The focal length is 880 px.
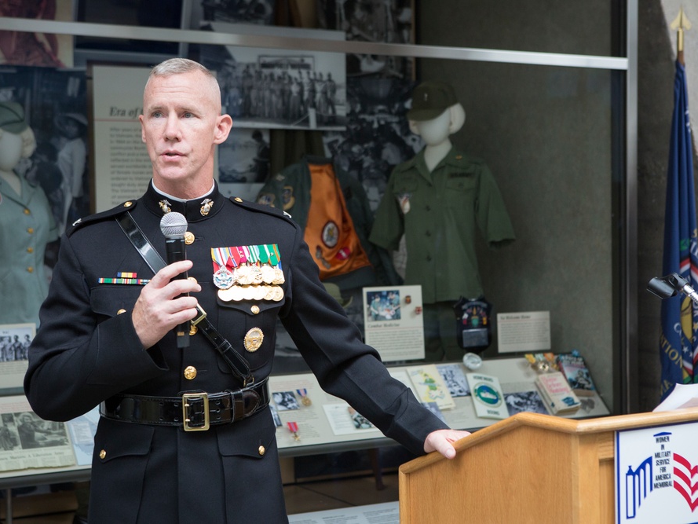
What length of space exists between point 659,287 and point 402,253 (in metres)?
1.67

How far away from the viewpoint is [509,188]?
383 centimetres

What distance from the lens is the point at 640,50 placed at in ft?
13.0

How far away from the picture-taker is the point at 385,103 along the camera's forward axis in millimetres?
3695

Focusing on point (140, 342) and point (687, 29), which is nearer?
point (140, 342)

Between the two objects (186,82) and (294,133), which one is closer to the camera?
(186,82)

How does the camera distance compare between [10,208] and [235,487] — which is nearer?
[235,487]

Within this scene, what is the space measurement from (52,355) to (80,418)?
1718 mm

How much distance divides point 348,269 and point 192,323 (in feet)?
7.08

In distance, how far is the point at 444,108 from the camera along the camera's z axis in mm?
3729

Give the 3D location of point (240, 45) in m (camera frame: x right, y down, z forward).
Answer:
(-0.40, -0.81, 3.28)

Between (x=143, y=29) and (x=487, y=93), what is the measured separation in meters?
1.43

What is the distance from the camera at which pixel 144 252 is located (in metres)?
1.59

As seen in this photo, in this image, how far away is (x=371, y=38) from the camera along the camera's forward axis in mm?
3939

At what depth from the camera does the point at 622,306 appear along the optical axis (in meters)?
3.81

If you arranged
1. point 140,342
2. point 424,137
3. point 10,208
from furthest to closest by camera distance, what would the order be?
point 424,137 > point 10,208 > point 140,342

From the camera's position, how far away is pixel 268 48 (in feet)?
11.0

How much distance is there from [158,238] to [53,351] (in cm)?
28

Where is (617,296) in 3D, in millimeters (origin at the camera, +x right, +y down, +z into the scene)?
(1167, 150, 3826)

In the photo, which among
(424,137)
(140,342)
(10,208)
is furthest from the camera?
(424,137)

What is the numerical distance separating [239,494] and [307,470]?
79.6 inches

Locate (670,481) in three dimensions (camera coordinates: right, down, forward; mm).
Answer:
(508, 348, 1392)

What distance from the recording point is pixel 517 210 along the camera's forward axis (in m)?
3.84
